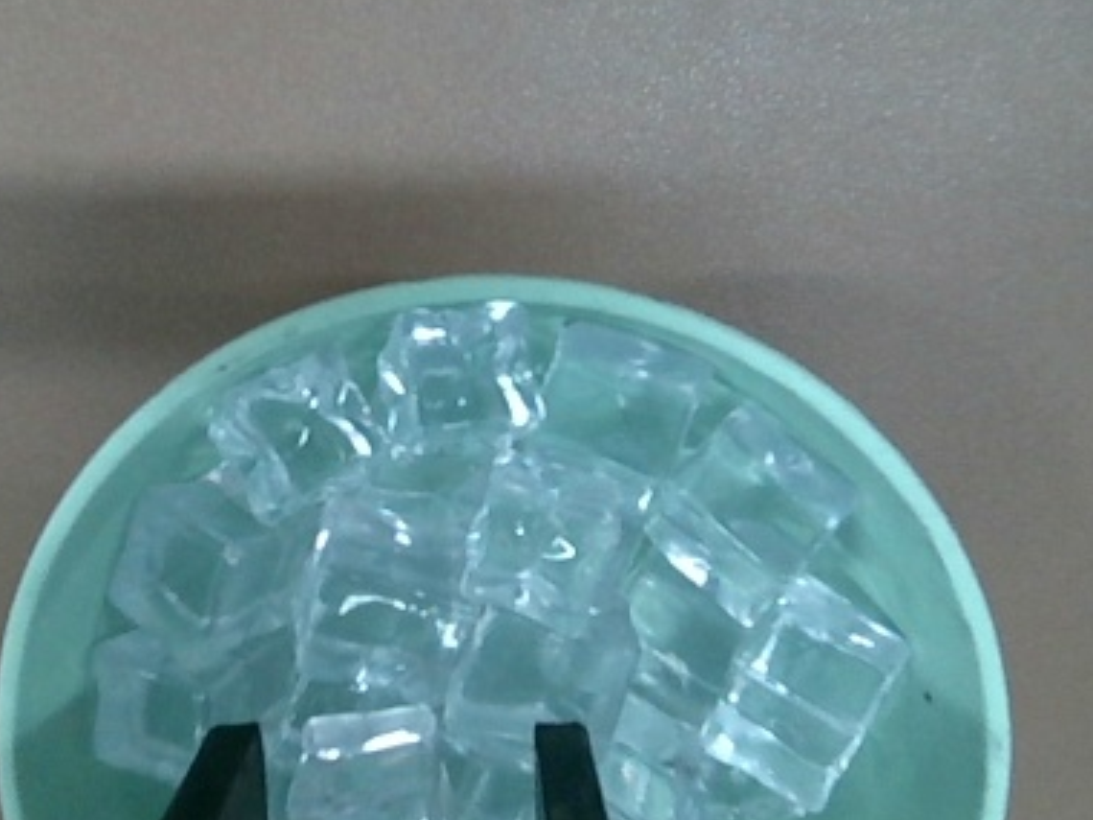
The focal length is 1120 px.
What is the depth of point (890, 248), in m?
0.184
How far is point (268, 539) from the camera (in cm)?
15.8
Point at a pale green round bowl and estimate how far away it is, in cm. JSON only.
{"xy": [913, 818], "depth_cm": 15.5}
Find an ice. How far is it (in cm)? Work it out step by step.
Pixel: (818, 668)
Endpoints: (752, 776), (855, 607)
Span in the image = √((855 − 752)² + (776 − 607)²) = 198 px
Physical span ≈ 3.0 cm
Depth = focal length × physical span ÷ span in the image = 1120 × 3.0 ÷ 198 = 17.0 cm
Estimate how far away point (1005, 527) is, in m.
0.192
